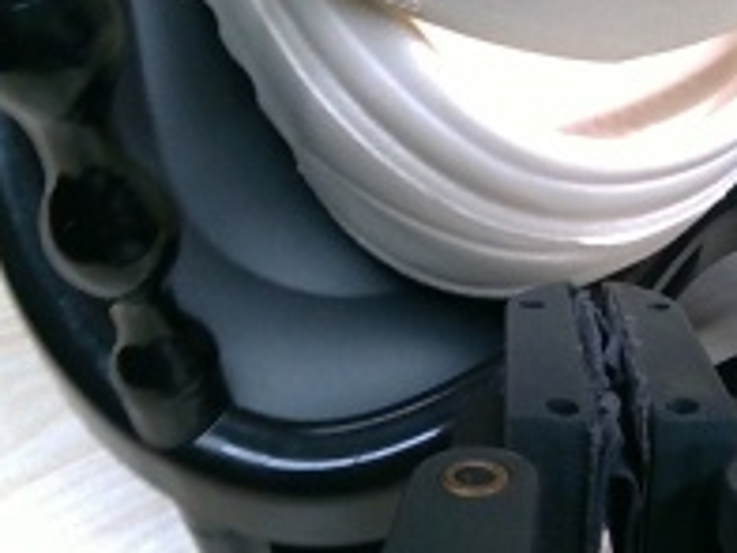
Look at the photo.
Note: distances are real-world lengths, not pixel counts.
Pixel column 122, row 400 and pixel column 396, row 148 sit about 5.9 centimetres from each other.
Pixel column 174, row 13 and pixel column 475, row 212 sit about 8.2 centimetres from each other.
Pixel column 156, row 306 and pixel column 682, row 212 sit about 8.3 centimetres from each other.
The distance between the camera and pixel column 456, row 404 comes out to 13.9 centimetres.
